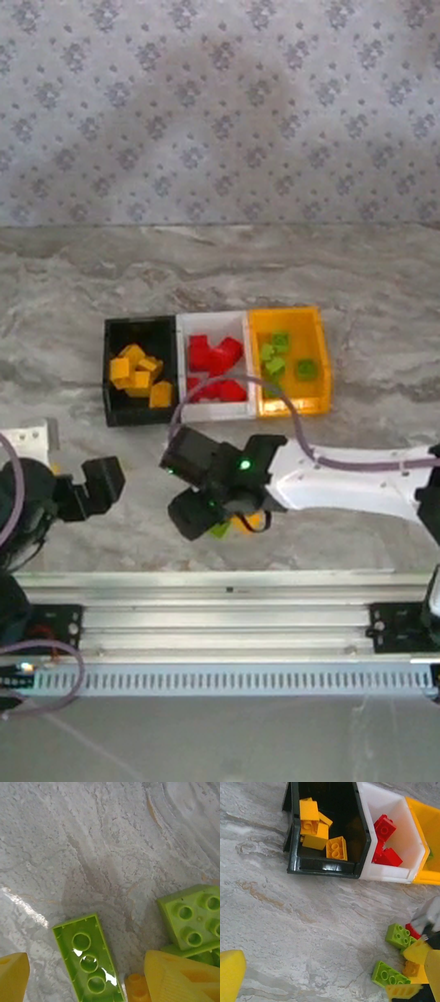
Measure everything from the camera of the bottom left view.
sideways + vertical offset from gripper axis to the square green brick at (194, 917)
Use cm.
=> 6.4 cm right; 1.4 cm up
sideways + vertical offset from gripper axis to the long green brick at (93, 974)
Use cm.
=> 0.5 cm right; 3.1 cm down
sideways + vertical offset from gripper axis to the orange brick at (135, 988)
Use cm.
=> 3.2 cm right; 3.4 cm down
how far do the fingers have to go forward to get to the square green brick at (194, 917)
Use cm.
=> about 1.9 cm
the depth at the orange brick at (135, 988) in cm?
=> about 11.5 cm
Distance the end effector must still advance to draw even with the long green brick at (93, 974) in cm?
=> about 1.7 cm
